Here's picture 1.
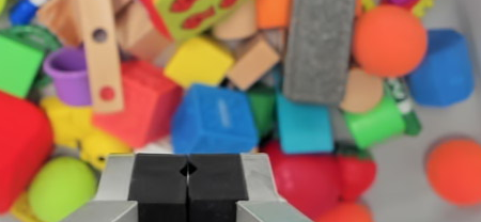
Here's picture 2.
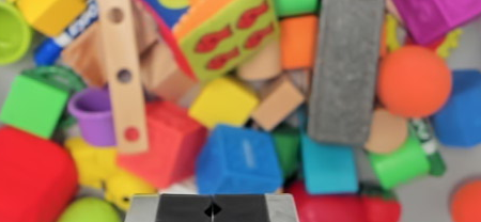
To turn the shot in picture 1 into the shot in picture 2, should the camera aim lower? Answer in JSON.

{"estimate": "no"}

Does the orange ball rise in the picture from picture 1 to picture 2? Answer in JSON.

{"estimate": "no"}

